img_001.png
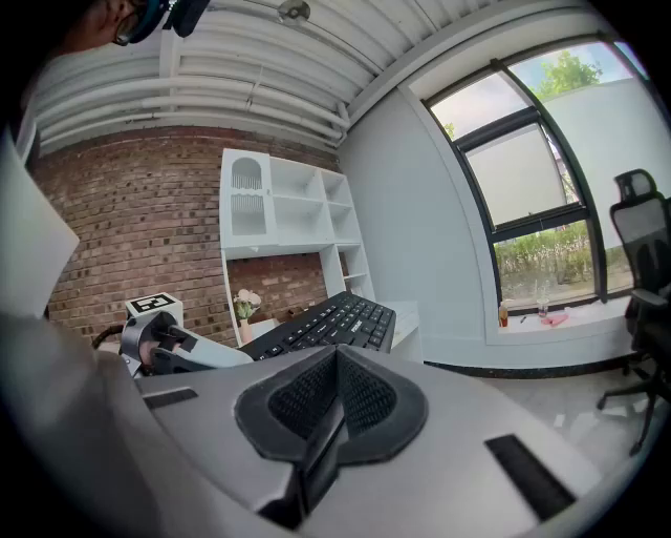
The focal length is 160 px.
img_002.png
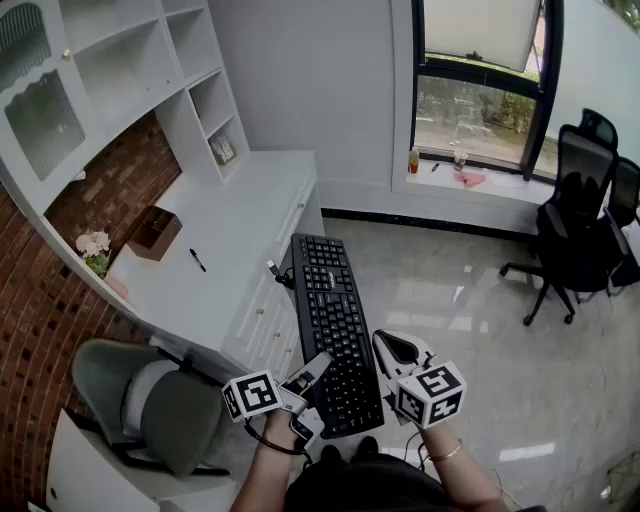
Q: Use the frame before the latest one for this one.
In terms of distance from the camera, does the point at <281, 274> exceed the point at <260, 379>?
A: yes
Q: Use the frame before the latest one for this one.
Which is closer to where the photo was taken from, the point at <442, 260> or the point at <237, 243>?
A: the point at <237, 243>
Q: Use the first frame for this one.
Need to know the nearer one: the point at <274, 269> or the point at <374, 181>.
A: the point at <274, 269>
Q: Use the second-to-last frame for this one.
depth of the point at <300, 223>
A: 126.8 centimetres
